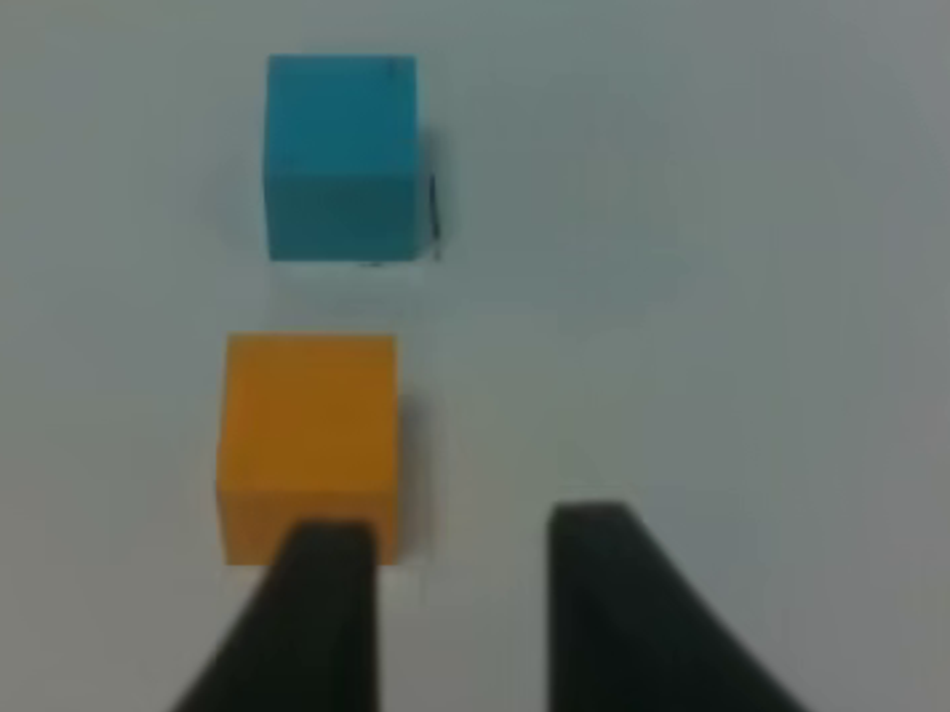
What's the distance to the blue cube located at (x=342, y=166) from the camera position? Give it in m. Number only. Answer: 0.415
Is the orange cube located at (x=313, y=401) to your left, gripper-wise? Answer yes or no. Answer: Yes
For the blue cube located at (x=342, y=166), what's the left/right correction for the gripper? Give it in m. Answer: 0.007 to the left
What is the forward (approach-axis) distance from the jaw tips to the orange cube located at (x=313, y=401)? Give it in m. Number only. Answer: 0.225
